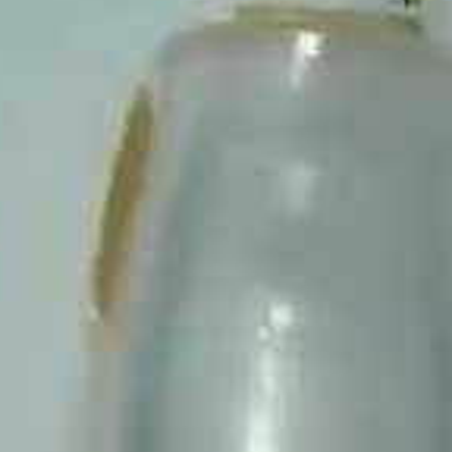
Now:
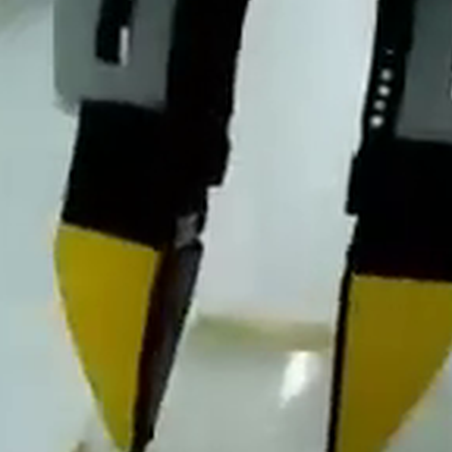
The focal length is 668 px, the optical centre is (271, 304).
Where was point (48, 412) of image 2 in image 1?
[83, 132]
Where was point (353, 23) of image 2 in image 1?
out of view
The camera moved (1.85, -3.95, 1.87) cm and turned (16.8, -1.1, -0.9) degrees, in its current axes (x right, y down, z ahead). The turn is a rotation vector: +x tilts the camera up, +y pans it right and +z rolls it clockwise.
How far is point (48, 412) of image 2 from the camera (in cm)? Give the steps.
Same point in image 1: (83, 132)
Lens distortion: too large to triangulate
Depth ~ 27.5 cm
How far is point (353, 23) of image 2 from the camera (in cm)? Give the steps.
Same point in image 1: out of view, so can't triangulate
Depth ~ 56.1 cm
